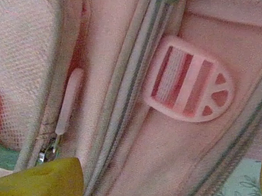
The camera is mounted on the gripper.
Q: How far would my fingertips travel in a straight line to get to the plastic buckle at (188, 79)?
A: 41 mm
